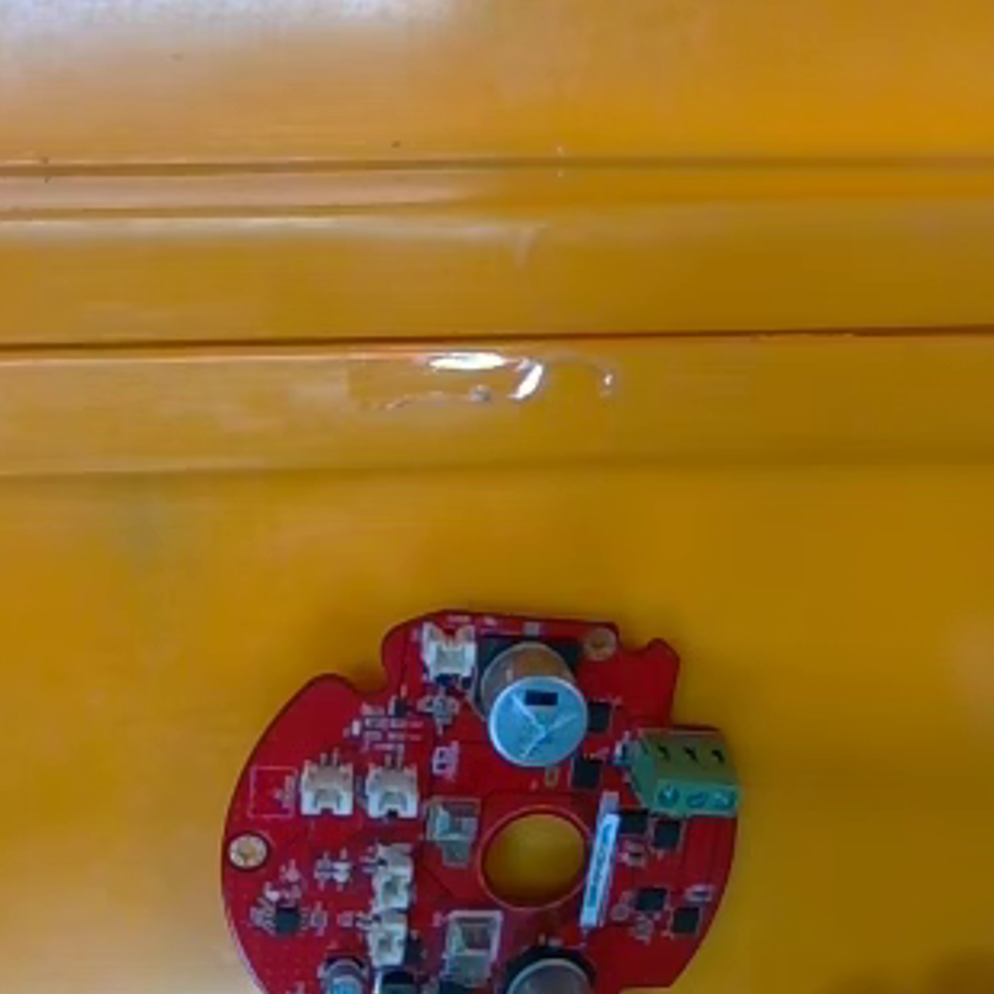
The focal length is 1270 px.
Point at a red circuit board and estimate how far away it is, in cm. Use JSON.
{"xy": [293, 896], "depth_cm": 22.1}
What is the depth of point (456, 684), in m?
0.21
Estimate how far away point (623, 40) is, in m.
0.20
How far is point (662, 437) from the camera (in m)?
0.15
